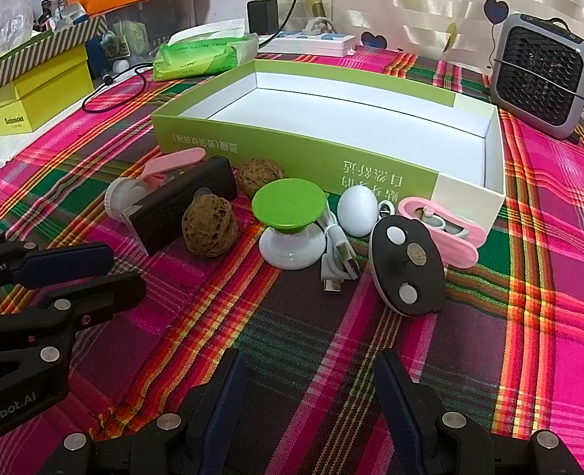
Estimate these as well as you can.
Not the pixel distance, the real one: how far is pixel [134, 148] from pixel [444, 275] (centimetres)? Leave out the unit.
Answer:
26.5
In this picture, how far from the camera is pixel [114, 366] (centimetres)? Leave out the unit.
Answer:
12.4
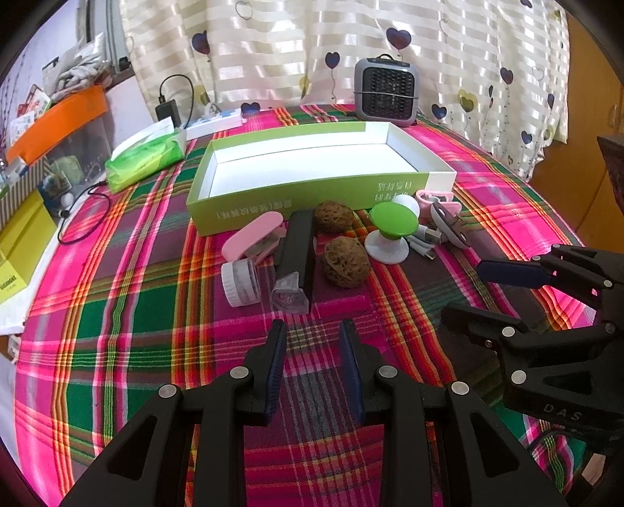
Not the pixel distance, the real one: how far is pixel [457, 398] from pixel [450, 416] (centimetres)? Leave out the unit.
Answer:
0.7
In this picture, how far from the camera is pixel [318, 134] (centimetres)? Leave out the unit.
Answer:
27.7
